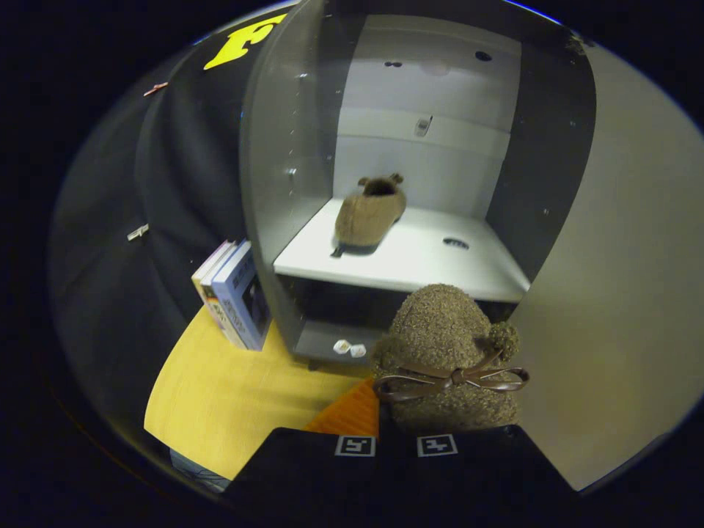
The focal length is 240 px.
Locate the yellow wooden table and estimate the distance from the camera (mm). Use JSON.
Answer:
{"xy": [232, 396], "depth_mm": 403}

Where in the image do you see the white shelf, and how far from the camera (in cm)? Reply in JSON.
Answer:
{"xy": [423, 268], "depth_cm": 28.3}

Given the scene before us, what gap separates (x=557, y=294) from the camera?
0.604 feet

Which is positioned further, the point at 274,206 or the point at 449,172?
the point at 449,172

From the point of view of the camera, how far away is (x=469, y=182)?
43.3 cm

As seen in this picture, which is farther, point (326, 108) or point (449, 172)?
point (449, 172)

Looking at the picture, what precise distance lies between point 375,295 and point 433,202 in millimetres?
264

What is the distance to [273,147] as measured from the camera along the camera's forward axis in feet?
0.74

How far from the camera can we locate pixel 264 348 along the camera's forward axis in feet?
1.72

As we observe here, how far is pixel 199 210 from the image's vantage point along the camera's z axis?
661 mm

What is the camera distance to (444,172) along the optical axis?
433 mm

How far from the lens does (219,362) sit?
0.48 m

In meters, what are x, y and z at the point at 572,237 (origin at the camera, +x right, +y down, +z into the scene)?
(0.220, -0.036, 0.167)

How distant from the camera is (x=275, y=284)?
30.9 centimetres

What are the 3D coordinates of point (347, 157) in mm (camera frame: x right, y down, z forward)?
(-18, -254, 458)

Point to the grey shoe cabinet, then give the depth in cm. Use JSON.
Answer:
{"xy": [290, 184], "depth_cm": 29.3}

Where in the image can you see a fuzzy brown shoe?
(445,345)

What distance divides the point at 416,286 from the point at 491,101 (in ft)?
1.46

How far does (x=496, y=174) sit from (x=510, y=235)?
0.17 m

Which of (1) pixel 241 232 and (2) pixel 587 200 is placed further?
(1) pixel 241 232

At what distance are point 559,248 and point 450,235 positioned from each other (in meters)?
0.20
